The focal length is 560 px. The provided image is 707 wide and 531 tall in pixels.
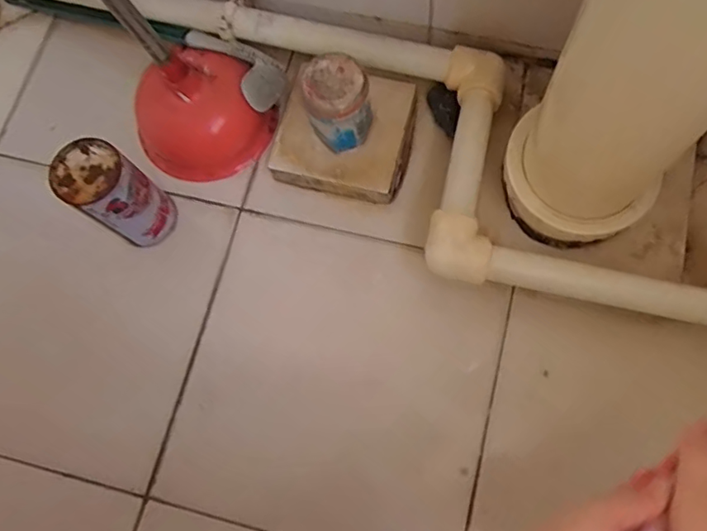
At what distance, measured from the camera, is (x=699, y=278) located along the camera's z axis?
0.553 metres

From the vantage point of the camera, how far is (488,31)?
60.6 centimetres

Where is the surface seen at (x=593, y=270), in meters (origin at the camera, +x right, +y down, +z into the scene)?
(0.211, 0.004, 0.483)

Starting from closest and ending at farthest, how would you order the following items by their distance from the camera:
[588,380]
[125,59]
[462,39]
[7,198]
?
[588,380], [462,39], [7,198], [125,59]

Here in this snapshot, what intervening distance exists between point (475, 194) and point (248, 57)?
0.901 ft

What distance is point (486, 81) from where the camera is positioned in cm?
54.1

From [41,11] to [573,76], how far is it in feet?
2.156

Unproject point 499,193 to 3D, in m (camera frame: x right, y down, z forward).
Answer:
(0.143, -0.071, 0.545)

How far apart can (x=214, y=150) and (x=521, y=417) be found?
16.93 inches

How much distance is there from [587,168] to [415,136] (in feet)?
0.796

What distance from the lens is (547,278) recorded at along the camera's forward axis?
0.492 m

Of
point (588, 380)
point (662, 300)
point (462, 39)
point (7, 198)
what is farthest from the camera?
point (7, 198)

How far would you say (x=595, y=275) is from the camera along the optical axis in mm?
483

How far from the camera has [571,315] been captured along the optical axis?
534 mm

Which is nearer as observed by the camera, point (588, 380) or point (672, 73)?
point (672, 73)

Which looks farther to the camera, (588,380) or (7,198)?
(7,198)

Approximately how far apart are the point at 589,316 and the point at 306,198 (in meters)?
0.316

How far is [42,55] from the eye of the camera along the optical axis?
2.392 ft

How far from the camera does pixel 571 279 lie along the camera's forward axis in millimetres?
489

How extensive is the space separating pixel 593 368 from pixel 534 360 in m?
0.055

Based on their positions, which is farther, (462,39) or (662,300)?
(462,39)

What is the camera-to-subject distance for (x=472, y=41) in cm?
59.4

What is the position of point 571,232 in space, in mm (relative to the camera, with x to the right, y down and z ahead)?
(194, -29, 488)
